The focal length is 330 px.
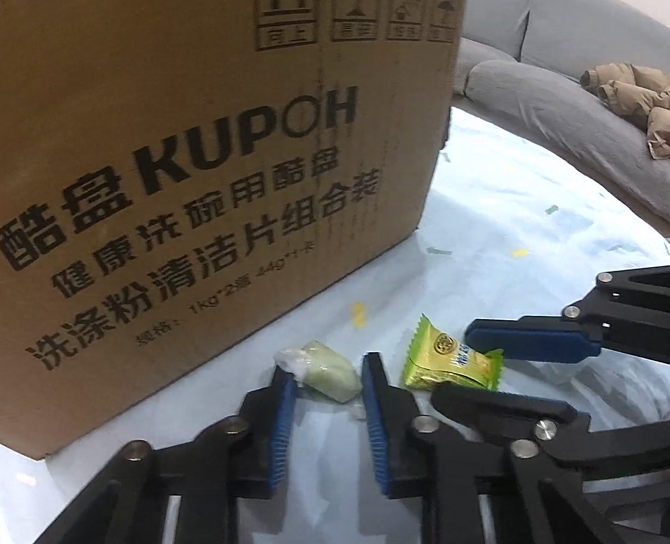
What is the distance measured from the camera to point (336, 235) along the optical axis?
129 mm

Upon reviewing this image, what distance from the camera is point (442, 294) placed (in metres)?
0.15

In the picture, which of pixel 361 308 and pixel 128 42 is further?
pixel 361 308

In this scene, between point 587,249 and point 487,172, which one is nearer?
point 587,249

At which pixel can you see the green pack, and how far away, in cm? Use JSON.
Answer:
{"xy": [450, 363], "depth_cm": 11.7}

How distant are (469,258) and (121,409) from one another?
0.18 m

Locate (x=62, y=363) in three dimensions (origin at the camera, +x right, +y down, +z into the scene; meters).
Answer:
(-0.082, 0.027, 0.071)

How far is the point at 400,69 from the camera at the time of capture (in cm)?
9.1

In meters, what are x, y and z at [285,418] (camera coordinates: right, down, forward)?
(-0.014, 0.042, 0.087)

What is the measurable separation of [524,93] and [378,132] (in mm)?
792

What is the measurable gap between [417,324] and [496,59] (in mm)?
940

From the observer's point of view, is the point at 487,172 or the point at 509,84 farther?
the point at 509,84

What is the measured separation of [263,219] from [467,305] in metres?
0.11

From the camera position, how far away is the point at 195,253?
8.7 cm

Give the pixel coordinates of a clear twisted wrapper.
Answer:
(329, 379)

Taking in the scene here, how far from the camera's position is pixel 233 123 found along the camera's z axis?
7.0cm

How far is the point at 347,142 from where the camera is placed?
9.9 cm

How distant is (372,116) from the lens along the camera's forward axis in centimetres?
9.8

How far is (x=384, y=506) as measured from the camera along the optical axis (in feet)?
0.30
